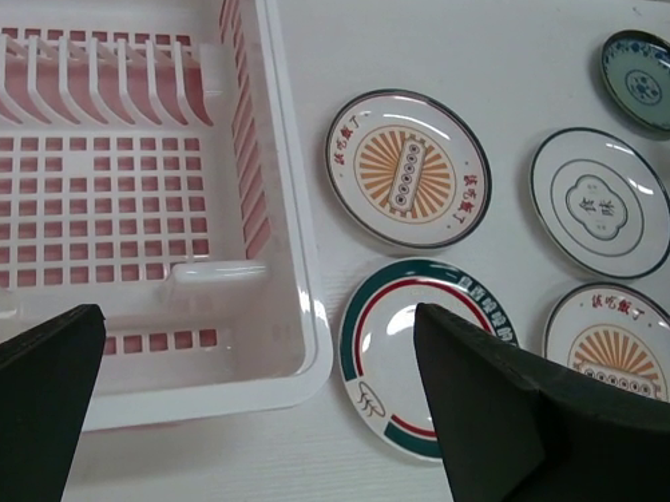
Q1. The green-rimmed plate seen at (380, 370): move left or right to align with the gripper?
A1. left

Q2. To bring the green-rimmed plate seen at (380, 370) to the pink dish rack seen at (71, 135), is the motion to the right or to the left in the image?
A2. left

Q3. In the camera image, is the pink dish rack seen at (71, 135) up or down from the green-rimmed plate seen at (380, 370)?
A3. up

